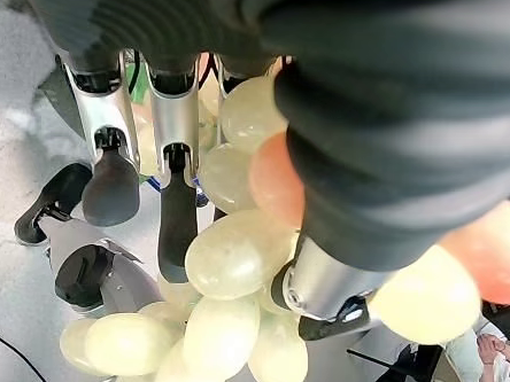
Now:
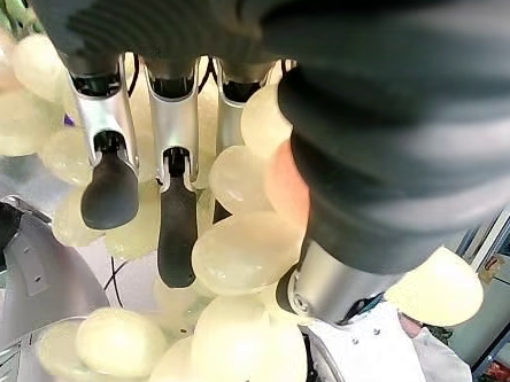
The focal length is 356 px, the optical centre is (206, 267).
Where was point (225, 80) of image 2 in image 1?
on the gripper
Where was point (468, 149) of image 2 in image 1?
on the gripper
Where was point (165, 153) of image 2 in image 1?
moved
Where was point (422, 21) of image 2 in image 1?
on the gripper
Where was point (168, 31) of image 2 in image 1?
on the gripper
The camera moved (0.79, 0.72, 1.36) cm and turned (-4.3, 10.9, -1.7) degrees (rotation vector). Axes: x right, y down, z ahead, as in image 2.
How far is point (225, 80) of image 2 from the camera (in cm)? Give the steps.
Match in image 1: it moves with the camera, so can't triangulate
Estimated depth ≈ 11.0 cm
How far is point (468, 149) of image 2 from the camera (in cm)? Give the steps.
Match in image 1: it moves with the camera, so can't triangulate
Estimated depth ≈ 4.9 cm
